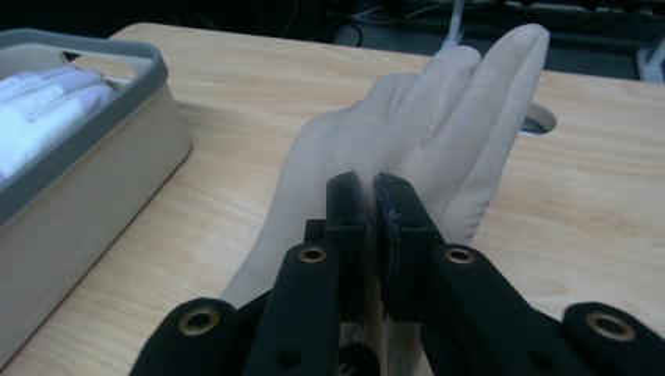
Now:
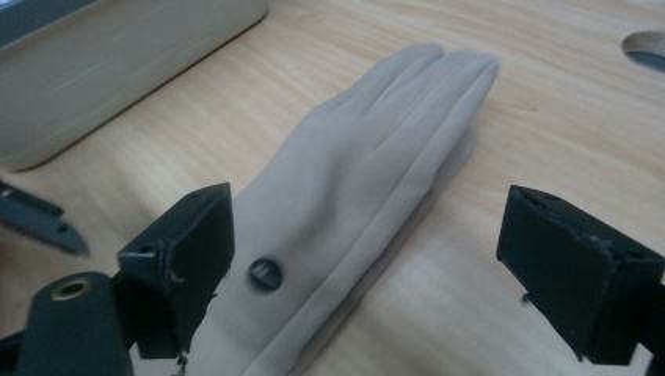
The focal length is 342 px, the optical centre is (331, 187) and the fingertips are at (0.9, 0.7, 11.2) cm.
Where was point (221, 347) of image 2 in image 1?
out of view
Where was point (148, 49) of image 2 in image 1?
[83, 226]
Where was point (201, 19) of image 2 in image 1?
[133, 175]
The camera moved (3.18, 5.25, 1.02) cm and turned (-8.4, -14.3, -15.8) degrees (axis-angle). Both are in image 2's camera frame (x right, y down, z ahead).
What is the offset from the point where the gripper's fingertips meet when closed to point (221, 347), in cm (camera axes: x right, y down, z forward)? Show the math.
Match in image 1: out of view, so can't triangulate
Estimated depth ≈ 13.8 cm
Right of the camera = (x - centre x) · depth / focal length = (221 - 331) · 13.8 / 342 = -4.4 cm
Down from the camera = (y - centre y) · depth / focal length = (347 - 187) · 13.8 / 342 = 6.5 cm
From the fingertips = (right, down, depth) - fingertips = (-4.4, 6.5, 13.8) - (0.9, 0.7, 11.2) = (-5.3, 5.8, 2.6) cm
Would closing now pinch that exact spot? no
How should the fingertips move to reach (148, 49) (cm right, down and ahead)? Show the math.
Match in image 1: (83, 226)
Lens distortion: small
With the camera's turn undone = (83, 226) rotated by (8.4, 14.3, 15.8) degrees = (199, 125)
Disparity in y = 125 - 49 = 76 px
Pixels from centre = 125 - 187 = -62 px
Depth = (focal length · move down - pixels from centre · move ahead) / disparity = (342 · 5.25 - (-62) · 1.02) / 76 = (1795.5 - (-63.24)) / 76 = 1858.74 / 76 = 24.5 cm
Right of the camera ≈ -13.3 cm
Down from the camera ≈ -10.0 cm
From the fingertips = (right, down, depth) - fingertips = (-13.3, -10.0, 24.5) - (0.9, 0.7, 11.2) = (-14.2, -10.7, 13.3) cm
Would closing now pinch that exact spot? no
